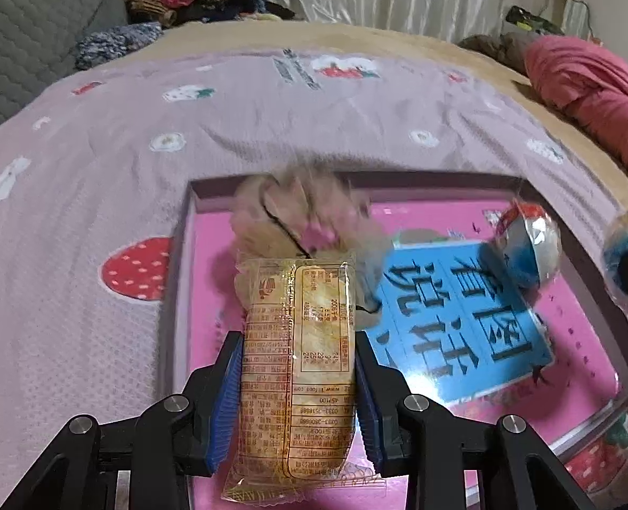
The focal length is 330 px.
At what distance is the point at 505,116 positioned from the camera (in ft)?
1.48

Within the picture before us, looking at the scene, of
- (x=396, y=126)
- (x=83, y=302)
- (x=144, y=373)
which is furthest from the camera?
(x=396, y=126)

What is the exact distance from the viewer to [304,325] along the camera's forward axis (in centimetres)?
10.9

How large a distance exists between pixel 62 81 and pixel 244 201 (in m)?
0.65

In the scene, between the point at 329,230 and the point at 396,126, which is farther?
the point at 396,126

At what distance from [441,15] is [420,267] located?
2764 millimetres

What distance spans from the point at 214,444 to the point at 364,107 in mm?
400

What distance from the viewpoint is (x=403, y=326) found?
18.4 centimetres

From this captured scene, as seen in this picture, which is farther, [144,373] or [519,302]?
[519,302]

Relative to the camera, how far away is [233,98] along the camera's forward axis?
37.4 centimetres

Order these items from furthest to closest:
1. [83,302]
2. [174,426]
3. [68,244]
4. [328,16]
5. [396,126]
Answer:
[328,16] → [396,126] → [68,244] → [83,302] → [174,426]

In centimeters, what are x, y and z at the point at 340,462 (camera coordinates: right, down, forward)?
(0.9, 6.6, 9.0)

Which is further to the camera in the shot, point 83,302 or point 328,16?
point 328,16

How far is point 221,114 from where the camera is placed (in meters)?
0.34

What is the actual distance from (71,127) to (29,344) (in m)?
0.32

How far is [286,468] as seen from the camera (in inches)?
3.40

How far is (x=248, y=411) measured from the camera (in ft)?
0.32

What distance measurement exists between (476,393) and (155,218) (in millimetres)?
243

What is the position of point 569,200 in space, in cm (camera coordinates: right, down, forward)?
(30.8, -6.6, 30.5)

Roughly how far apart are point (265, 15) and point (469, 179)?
62.18 inches

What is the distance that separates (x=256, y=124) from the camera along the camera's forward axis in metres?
0.32

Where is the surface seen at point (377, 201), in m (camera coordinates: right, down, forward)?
(0.050, -0.042, 0.256)

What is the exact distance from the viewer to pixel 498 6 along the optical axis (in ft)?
6.28
